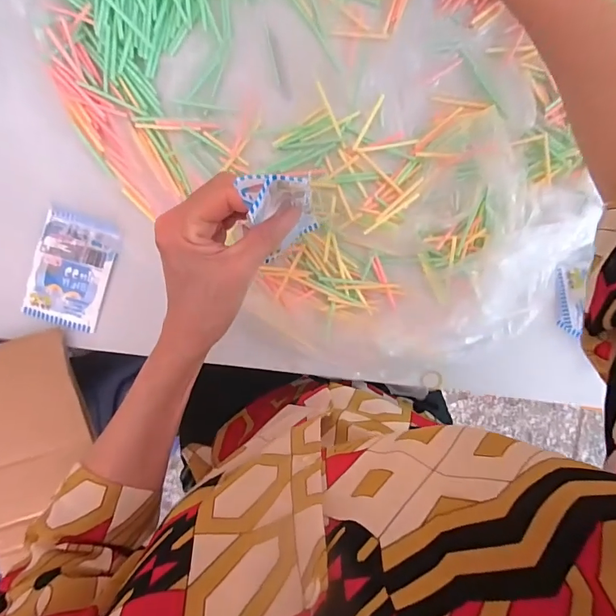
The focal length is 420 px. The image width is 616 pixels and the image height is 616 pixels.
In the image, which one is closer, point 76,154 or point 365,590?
point 365,590

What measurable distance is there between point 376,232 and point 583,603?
30.5cm

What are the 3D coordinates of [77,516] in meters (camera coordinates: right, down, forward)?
(-0.162, 0.147, 0.294)

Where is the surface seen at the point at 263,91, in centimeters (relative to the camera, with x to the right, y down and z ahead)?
(-4.2, -20.7, 39.8)

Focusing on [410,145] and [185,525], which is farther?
[410,145]

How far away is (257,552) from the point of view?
237mm

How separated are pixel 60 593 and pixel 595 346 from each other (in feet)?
1.25

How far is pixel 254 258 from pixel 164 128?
19.8 cm

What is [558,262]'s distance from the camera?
40.6 centimetres

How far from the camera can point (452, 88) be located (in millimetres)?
404

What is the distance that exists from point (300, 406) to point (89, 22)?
399 mm

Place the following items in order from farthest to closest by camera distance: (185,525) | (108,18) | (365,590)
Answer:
(108,18), (185,525), (365,590)

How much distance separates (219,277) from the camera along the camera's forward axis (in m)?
0.26

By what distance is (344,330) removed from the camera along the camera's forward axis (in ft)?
1.26

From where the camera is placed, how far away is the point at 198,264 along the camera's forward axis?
10.11 inches

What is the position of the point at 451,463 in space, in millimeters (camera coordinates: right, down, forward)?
(89, 96, 259)

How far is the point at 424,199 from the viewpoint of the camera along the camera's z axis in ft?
1.31

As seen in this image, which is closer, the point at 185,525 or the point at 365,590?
the point at 365,590

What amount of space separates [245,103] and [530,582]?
41.2 centimetres

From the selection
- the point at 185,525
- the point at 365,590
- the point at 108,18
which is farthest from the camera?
the point at 108,18

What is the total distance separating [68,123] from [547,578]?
0.47m

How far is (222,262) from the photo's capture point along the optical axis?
26.1 centimetres

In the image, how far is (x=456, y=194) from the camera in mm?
410
